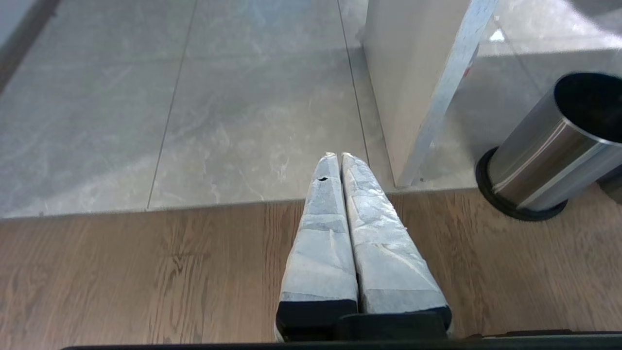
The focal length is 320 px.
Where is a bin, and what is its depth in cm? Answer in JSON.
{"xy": [560, 149], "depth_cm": 62.4}
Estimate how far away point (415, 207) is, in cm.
83.7
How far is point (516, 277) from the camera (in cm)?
74.1
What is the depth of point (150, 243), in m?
0.793
